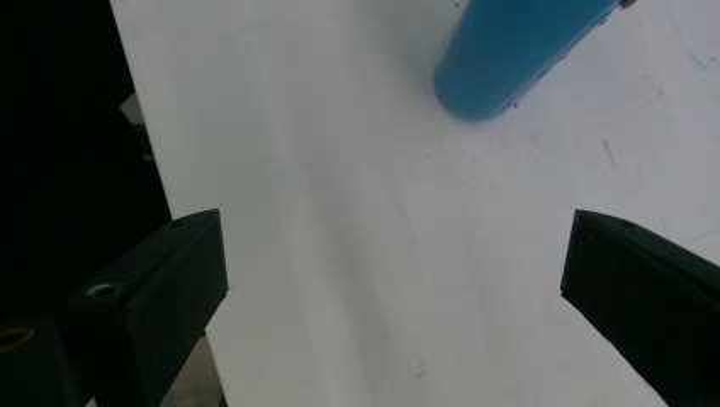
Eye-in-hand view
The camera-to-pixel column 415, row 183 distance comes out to 200 millimetres.
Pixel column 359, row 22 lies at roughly 208 millimetres from the camera.
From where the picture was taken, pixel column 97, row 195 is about 349 millimetres away.
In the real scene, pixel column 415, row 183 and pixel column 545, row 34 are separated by 97 millimetres, point to point.
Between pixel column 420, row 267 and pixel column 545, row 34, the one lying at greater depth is pixel column 420, row 267.
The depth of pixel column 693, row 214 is 197 millimetres.
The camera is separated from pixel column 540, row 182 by 199 millimetres.
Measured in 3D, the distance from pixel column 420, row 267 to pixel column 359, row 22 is 140 millimetres.
